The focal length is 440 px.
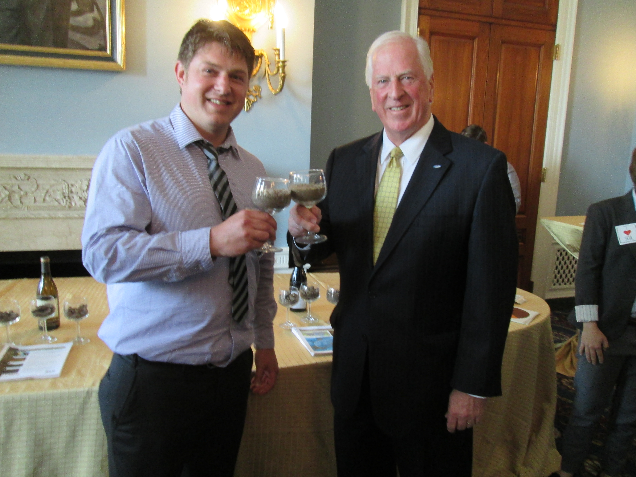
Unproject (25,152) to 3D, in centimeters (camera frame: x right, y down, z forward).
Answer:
(-214, -63, 323)

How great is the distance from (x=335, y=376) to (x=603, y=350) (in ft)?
4.29

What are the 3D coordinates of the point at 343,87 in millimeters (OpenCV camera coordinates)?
(246, -1472, 4293)

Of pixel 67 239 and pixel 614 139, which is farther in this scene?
pixel 614 139

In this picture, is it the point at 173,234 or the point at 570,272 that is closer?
the point at 173,234

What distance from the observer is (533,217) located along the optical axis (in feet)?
16.3

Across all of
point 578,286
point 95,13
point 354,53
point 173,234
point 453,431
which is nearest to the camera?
point 173,234

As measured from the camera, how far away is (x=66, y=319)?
1927 mm

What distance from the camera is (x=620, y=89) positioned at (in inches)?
197

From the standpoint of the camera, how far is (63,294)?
229cm

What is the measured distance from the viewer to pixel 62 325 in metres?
1.86

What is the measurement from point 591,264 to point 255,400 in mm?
1573

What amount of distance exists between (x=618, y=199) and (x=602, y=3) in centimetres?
402

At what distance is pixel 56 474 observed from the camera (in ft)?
4.50

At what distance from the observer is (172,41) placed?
331cm

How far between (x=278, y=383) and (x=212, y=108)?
94 cm

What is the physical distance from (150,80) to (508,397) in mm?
3162

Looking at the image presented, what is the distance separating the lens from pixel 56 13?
3.06m

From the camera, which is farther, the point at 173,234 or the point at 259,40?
the point at 259,40

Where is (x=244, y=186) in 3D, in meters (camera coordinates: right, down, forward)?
(-0.23, -0.16, 1.37)

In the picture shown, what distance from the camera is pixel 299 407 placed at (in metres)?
1.59

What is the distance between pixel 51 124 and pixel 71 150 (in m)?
0.22

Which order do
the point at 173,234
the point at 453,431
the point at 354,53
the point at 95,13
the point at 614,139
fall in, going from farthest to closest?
the point at 614,139 > the point at 354,53 > the point at 95,13 > the point at 453,431 > the point at 173,234
